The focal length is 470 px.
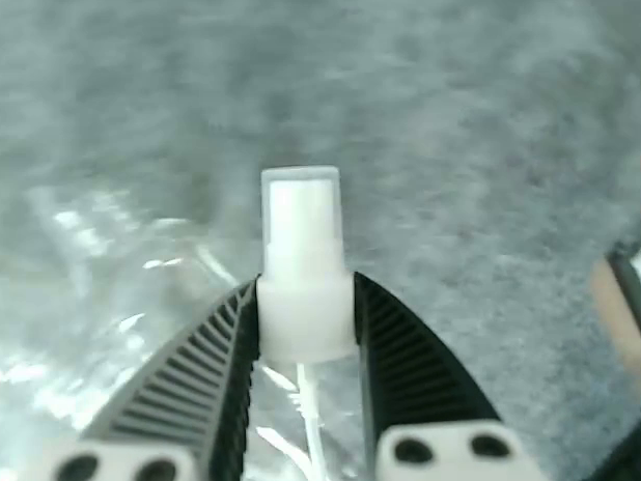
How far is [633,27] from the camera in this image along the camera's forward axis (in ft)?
0.378

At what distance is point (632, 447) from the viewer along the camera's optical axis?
161 millimetres

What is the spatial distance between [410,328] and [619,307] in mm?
80

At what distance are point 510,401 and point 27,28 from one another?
0.605ft

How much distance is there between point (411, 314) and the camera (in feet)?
0.368

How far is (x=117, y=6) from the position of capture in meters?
0.122

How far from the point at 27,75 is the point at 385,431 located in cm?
13.0

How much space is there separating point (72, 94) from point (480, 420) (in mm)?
130

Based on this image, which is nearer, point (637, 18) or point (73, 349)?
point (637, 18)

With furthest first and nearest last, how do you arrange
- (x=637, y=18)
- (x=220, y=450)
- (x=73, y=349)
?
(x=73, y=349) > (x=637, y=18) > (x=220, y=450)

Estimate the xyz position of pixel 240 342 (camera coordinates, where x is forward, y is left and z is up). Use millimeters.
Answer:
(106, 18, -23)

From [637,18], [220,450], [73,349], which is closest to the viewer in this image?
[220,450]

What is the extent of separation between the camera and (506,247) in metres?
0.139

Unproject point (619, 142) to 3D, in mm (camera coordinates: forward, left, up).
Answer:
(125, -80, 26)

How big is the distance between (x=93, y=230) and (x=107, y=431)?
0.269 ft

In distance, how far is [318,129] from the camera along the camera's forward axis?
130 millimetres

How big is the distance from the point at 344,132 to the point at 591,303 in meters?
0.093

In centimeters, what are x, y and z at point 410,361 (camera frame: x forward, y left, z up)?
(9.8, -1.9, -2.5)

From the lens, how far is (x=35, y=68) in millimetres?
129

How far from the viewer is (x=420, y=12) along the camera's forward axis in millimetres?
117

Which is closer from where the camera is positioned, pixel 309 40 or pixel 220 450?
pixel 220 450

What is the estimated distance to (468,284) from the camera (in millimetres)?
145

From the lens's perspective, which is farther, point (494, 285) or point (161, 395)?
point (494, 285)
